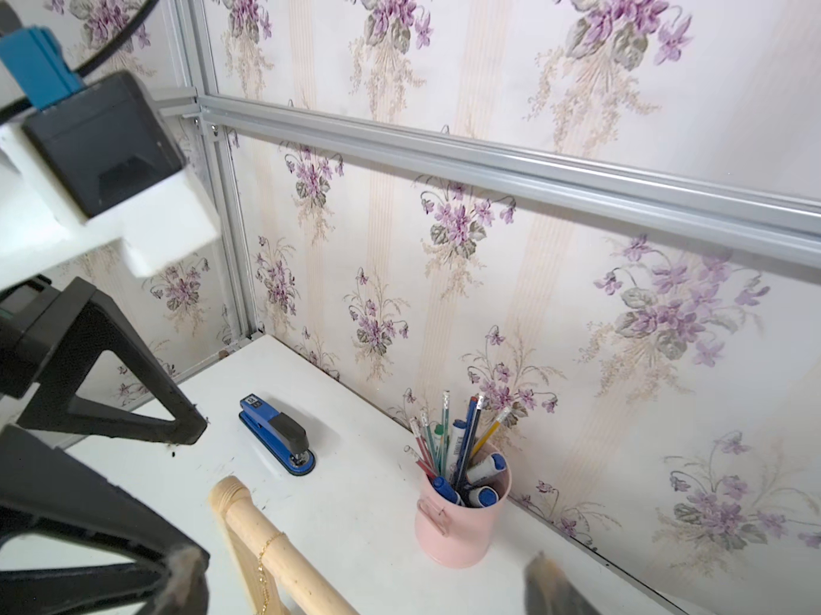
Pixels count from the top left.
The left-right offset of the pink pen cup with respect to the end effector is 9.5 cm to the right.
